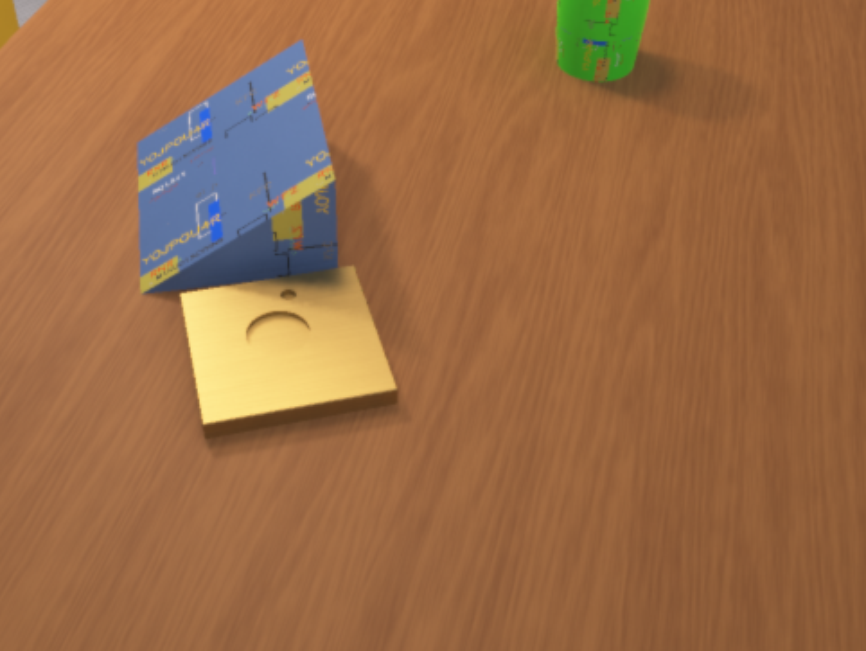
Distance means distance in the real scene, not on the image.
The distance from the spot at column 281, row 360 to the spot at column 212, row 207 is 118 millimetres.
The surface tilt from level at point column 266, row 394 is 0°.
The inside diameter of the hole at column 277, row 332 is 34 millimetres.
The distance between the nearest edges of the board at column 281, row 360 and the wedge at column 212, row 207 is 9 millimetres.
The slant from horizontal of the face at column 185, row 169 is 30°.
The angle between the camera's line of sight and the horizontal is 44°.
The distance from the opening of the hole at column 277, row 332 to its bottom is 3 millimetres.
